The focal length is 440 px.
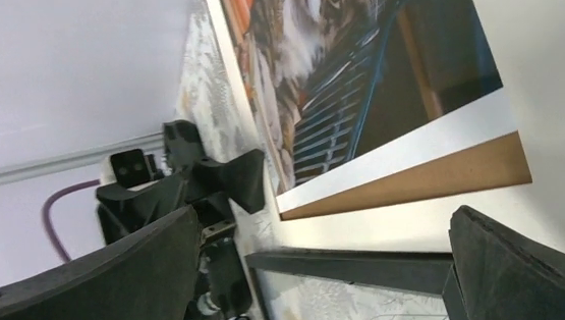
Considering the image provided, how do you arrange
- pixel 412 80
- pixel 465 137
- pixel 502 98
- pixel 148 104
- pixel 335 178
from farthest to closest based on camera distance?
pixel 148 104, pixel 335 178, pixel 412 80, pixel 465 137, pixel 502 98

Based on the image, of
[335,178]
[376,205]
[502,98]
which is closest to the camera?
[502,98]

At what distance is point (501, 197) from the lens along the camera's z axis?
0.164m

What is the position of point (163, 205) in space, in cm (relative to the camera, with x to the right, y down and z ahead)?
(-10.3, 4.0, 39.7)

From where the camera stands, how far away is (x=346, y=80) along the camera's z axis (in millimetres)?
254

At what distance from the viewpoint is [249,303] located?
26.79 inches

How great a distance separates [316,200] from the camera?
13.46 inches

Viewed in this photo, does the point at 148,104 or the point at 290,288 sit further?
the point at 148,104

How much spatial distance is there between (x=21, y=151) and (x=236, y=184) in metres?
0.613

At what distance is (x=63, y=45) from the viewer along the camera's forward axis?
588 millimetres

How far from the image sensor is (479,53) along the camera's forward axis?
0.157 meters

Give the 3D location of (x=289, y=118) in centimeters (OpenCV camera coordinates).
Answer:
(0.6, -3.3, 35.1)

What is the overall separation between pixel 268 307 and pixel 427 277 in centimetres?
41.9

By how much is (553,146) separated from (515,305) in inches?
2.74

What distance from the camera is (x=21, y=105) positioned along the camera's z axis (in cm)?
71.0

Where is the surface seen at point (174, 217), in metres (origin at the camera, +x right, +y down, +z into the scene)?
(-0.031, 0.017, 0.133)

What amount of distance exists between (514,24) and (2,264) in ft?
3.500

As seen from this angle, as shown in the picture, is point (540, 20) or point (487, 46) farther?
point (487, 46)

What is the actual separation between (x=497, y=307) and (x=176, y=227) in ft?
0.289

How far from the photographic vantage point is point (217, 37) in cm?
49.4

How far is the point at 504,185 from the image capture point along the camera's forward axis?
0.161 meters

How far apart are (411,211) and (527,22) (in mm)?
115
